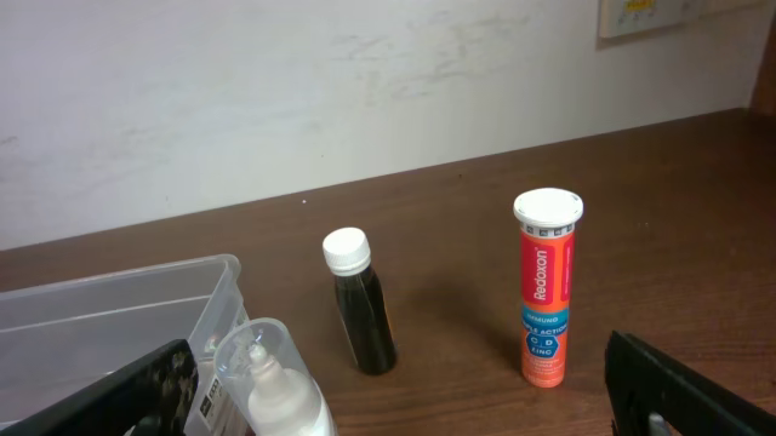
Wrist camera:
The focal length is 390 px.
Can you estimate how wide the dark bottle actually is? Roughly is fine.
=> Close to 3cm.
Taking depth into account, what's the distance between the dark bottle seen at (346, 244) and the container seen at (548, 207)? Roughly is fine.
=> They're about 12cm apart.
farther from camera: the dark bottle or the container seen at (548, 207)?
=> The dark bottle is more distant.
